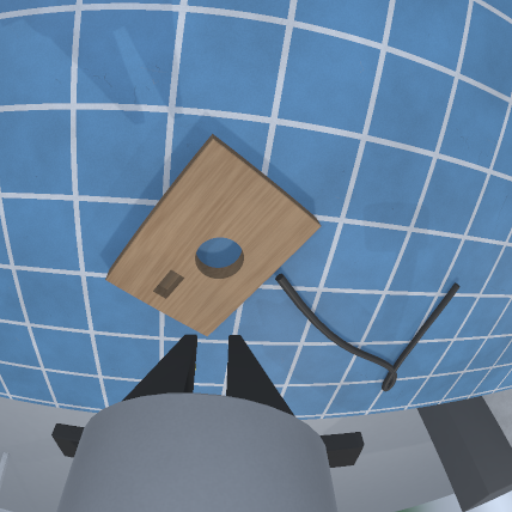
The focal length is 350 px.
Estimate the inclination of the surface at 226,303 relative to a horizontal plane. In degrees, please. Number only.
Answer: 0
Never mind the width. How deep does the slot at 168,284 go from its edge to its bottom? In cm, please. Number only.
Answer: 0.9
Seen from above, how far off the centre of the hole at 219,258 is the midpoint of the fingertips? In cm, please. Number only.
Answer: 0.5
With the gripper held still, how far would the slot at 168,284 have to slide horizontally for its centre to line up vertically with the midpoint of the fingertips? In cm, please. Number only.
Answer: 3.1
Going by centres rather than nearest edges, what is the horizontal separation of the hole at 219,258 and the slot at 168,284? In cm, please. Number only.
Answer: 3.6
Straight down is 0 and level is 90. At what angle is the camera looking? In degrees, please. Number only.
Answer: 33
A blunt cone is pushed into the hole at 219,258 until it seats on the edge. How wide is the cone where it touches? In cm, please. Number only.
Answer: 2.8
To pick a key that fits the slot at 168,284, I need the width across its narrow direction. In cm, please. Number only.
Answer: 1.0
